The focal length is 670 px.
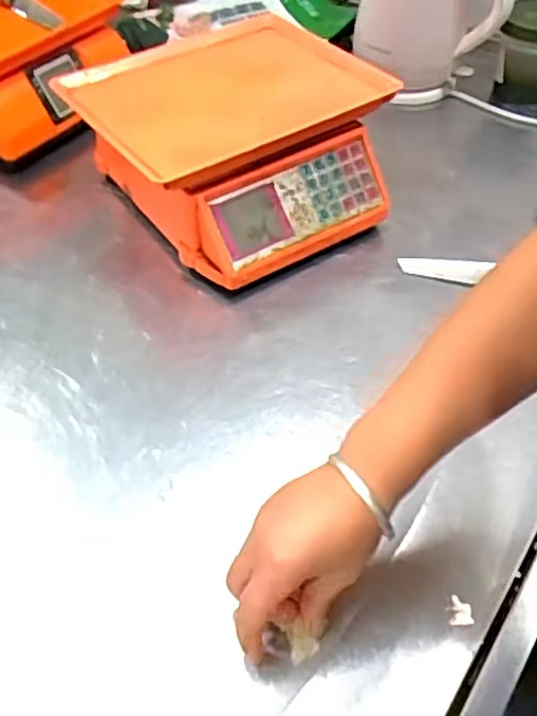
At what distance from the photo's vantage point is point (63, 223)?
737mm

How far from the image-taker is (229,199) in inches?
24.71

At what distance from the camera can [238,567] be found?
1.400ft

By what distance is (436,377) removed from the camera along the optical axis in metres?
0.40

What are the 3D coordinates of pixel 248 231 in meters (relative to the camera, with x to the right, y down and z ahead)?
(-0.019, -0.123, 0.646)

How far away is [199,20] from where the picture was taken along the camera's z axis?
991 mm

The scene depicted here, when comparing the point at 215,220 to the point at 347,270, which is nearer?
the point at 215,220

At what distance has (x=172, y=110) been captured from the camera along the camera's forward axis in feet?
2.11

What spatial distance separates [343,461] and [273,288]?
11.24 inches

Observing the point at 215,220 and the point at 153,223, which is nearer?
the point at 215,220

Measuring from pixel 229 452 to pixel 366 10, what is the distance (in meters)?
0.76

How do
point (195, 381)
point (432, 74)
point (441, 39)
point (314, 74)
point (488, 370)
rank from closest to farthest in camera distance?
point (488, 370), point (195, 381), point (314, 74), point (432, 74), point (441, 39)

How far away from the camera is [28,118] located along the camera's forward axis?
31.34 inches

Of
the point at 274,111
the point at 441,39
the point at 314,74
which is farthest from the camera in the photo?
the point at 441,39

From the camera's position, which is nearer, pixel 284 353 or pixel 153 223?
pixel 284 353

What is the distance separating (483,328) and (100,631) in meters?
0.32

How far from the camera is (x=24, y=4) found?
822mm

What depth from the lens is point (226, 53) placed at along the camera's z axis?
726 mm

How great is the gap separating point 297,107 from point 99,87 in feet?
0.66

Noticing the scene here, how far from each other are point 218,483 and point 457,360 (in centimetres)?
22.4

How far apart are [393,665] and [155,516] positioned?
0.20 m

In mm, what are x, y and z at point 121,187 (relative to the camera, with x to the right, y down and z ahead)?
(-172, -199, 774)

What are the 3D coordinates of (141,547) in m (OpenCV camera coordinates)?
(-0.093, 0.137, 0.495)
